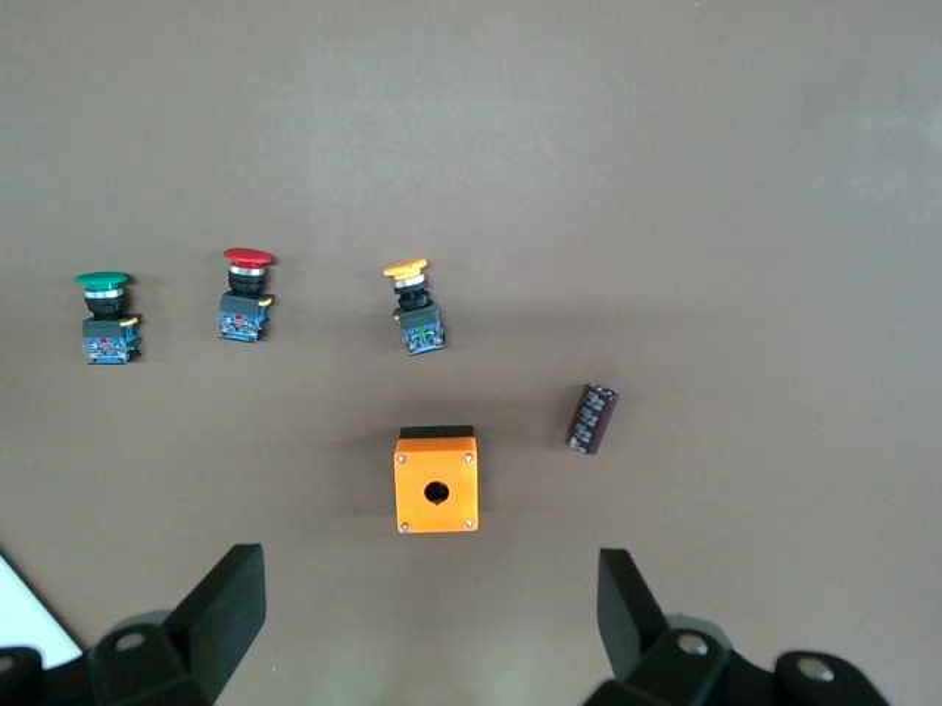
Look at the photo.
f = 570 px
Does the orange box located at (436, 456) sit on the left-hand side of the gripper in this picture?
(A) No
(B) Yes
(B)
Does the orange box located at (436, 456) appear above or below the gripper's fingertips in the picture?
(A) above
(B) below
(A)
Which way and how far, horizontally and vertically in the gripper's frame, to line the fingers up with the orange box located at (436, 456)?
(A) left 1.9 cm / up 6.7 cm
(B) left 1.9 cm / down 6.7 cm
(B)
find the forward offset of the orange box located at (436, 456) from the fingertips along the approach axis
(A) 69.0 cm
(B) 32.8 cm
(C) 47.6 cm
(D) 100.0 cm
(B)
